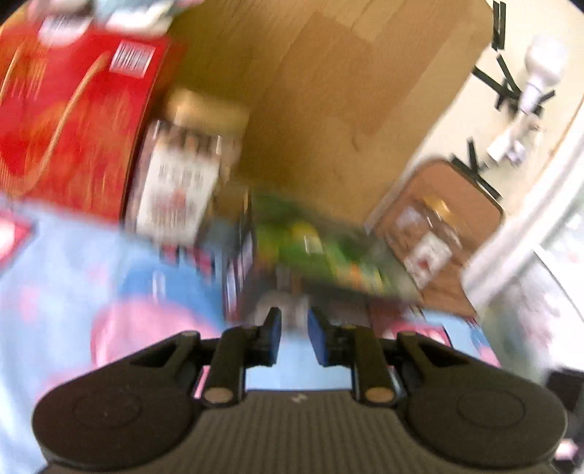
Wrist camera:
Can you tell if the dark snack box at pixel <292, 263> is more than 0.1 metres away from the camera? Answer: Yes.
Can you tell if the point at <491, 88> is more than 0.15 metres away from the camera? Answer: Yes.
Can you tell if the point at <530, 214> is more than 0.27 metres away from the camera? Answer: Yes.
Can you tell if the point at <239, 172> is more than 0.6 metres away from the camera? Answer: No.
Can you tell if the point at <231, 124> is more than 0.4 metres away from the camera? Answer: No.
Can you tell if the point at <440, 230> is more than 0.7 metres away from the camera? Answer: No.
